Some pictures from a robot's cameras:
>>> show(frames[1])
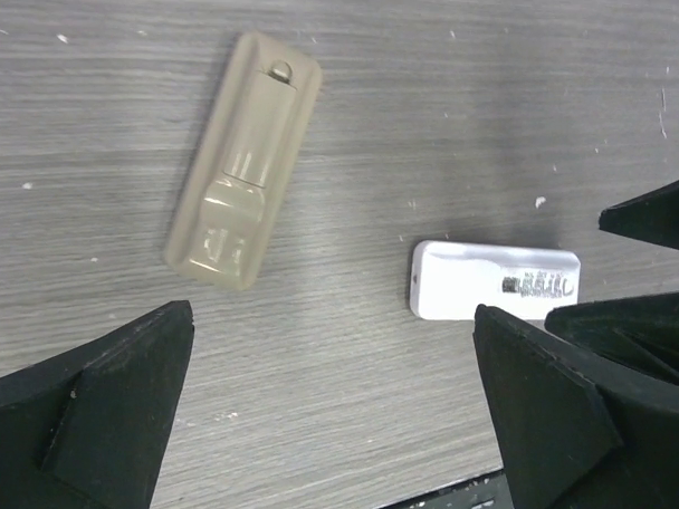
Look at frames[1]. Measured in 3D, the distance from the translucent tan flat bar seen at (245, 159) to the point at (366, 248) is 9.4 centimetres.
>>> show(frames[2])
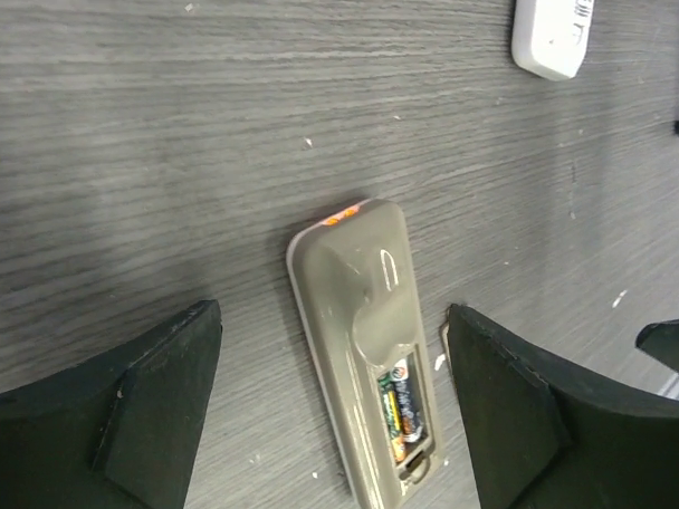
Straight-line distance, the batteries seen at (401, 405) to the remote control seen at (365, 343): 3.8 centimetres.
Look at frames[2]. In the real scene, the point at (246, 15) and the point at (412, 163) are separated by 8.9 centimetres, point to point.
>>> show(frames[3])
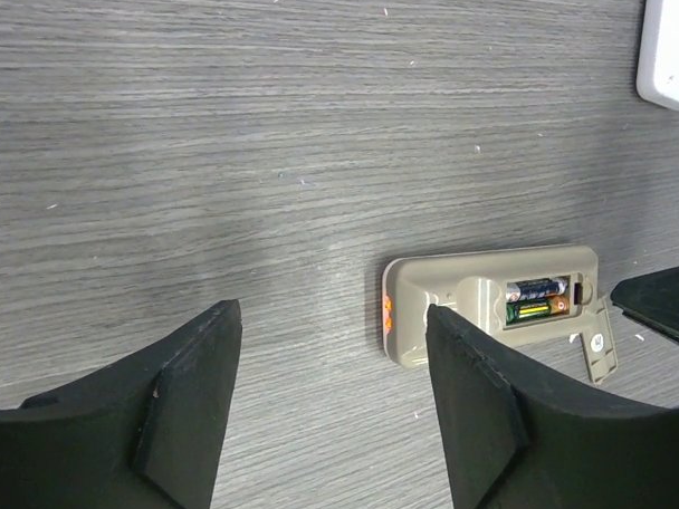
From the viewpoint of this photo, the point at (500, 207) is 25.2 centimetres away.
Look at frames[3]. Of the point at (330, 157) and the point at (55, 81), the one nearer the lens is the point at (55, 81).
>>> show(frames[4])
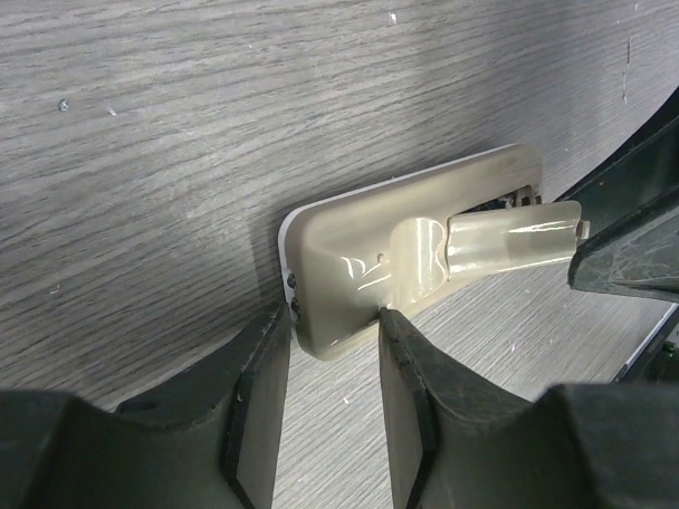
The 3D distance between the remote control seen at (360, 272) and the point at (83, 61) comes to 8.7 centimetres.
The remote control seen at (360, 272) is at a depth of 14.4 centimetres.
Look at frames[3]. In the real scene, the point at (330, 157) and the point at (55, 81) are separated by 10.4 centimetres, point to point.
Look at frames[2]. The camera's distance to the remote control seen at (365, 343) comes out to 17.0 centimetres.
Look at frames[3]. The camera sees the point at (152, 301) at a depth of 18.1 centimetres.
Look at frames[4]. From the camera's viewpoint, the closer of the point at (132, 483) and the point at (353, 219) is the point at (132, 483).
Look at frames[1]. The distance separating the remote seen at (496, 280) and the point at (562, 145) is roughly 12.3 centimetres.
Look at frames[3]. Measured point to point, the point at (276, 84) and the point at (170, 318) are 10.1 centimetres apart.
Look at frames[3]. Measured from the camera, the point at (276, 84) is 19.5 centimetres away.
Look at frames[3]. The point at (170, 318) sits 18.4 centimetres from the camera.
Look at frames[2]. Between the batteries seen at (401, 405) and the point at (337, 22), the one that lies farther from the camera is the batteries seen at (401, 405).
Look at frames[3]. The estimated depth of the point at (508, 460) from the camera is 7.9 centimetres.
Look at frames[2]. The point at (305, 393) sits 18.4 centimetres from the camera.
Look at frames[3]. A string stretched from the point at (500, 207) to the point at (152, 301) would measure 17.6 centimetres.
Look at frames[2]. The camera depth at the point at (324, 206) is 17.5 centimetres.
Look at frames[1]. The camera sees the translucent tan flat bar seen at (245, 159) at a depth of 24.6 centimetres.
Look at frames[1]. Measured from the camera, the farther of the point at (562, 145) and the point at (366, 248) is the point at (562, 145).
